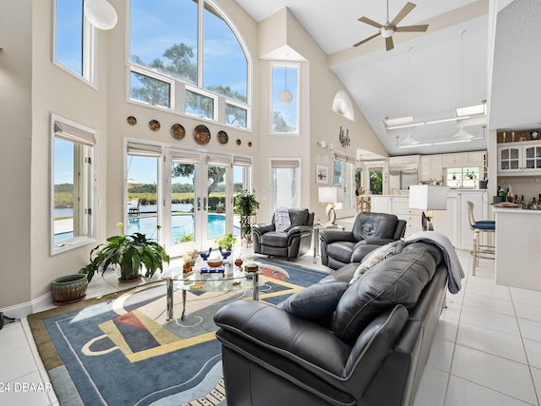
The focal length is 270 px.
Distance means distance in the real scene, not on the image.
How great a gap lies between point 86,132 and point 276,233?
3170 mm

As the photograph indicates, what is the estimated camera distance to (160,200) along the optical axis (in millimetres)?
4895

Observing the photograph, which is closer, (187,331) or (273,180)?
(187,331)

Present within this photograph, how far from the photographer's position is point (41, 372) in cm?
191

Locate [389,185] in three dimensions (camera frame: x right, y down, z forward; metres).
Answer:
(4.84, -0.69, 10.85)

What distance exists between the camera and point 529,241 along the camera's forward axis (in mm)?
3264

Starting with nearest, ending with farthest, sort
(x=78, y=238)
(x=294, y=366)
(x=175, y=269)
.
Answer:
(x=294, y=366)
(x=175, y=269)
(x=78, y=238)

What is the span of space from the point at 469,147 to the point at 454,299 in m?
8.75

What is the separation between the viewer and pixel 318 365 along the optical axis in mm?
1085

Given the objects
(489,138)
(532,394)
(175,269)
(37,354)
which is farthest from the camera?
(489,138)

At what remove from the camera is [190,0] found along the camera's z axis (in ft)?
17.6

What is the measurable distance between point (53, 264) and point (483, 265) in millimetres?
6100

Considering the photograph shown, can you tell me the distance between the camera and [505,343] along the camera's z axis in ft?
7.05

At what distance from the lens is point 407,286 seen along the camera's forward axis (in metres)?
1.23

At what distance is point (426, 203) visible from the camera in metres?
3.10

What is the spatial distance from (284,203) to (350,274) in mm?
4280

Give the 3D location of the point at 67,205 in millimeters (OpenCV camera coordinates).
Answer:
(-2627, 37, 3603)

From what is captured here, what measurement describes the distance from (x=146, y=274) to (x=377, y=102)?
7941 millimetres

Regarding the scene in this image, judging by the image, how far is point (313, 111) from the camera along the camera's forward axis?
662cm

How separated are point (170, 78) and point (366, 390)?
547 cm

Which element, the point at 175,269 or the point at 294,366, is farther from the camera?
the point at 175,269

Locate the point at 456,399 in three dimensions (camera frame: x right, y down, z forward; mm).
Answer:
(1123, 1185, 1595)
